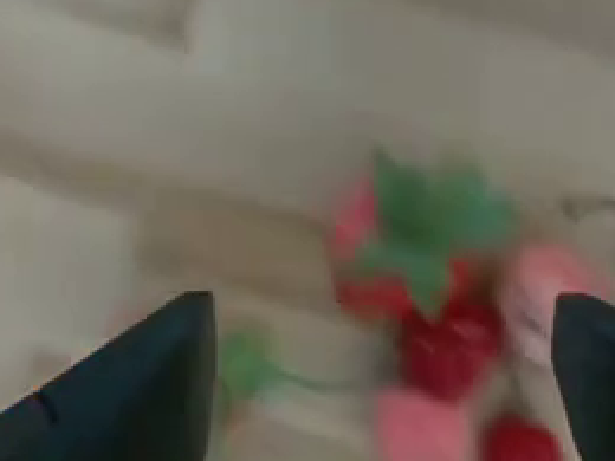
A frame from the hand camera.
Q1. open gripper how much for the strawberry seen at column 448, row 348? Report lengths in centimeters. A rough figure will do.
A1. About 2 centimeters across.

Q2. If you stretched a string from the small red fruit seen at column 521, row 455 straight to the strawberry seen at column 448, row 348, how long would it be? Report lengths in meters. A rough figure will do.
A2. Around 0.03 meters.

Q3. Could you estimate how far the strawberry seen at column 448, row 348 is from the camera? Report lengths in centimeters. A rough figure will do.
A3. It's about 18 centimeters away.

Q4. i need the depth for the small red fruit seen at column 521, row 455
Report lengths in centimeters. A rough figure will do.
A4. I'd say 18 centimeters.

